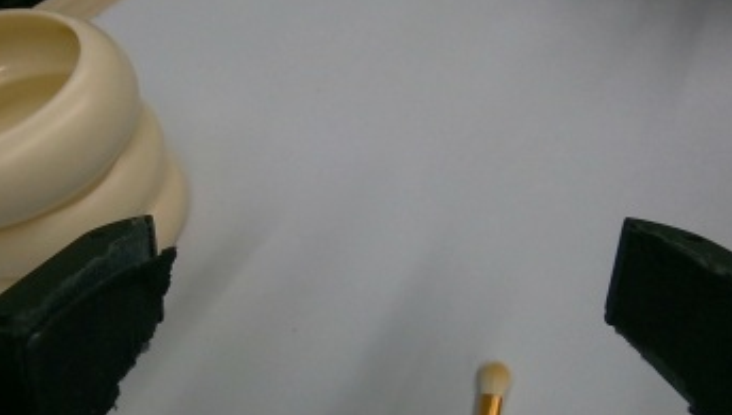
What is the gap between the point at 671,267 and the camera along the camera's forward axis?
3.08 inches

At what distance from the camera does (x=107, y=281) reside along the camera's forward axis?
65 millimetres

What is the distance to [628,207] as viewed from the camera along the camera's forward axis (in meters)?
0.250

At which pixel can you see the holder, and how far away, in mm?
(20, 147), 143 mm

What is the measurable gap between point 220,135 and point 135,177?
0.096 m

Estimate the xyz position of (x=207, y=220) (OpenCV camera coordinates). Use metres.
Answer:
(-0.084, 0.007, 0.241)

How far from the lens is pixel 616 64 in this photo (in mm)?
319

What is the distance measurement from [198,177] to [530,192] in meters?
0.184

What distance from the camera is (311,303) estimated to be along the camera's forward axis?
0.707 ft

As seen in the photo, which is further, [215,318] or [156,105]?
[156,105]

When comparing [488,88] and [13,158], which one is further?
[488,88]

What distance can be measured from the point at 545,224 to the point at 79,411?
226 mm

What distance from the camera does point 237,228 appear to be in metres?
0.238

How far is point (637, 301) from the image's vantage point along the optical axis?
8.5cm

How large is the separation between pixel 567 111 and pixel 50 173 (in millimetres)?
276

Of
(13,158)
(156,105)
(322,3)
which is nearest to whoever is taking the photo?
(13,158)

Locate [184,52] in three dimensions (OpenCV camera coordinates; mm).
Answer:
(-131, -111, 323)

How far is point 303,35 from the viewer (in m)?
0.335
